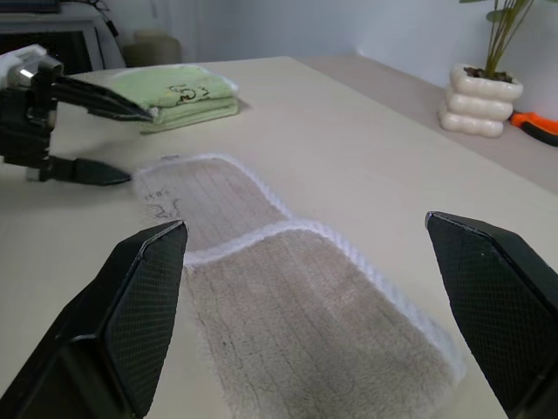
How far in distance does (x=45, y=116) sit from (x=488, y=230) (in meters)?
0.290

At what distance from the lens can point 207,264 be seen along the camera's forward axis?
10.32 inches

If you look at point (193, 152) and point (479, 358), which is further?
point (193, 152)

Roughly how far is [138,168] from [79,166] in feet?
0.212

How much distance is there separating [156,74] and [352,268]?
0.394 metres

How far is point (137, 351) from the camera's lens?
2.55 inches

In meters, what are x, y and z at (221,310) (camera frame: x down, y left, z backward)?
(0.068, 0.037, -0.232)

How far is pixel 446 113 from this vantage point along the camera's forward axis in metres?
0.514

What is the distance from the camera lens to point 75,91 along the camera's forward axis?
25.7 cm

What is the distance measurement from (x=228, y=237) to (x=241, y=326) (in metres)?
0.082

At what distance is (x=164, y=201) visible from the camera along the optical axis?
320mm

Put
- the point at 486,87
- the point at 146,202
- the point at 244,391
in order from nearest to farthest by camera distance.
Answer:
the point at 244,391 < the point at 146,202 < the point at 486,87

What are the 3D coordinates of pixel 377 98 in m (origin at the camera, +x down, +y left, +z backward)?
(-0.195, -0.179, -0.605)

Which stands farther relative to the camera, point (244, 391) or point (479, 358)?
point (244, 391)

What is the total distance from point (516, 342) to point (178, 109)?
17.53 inches

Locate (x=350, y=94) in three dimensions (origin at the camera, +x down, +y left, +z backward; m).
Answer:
(-0.200, -0.131, -0.603)

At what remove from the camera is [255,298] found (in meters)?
0.238

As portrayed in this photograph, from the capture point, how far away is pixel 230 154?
405 millimetres

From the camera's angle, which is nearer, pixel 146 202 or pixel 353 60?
pixel 146 202

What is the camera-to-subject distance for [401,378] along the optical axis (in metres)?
0.200

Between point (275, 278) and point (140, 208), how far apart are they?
14.8cm

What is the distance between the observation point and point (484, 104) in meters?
0.488

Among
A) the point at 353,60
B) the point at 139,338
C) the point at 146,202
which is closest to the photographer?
the point at 139,338
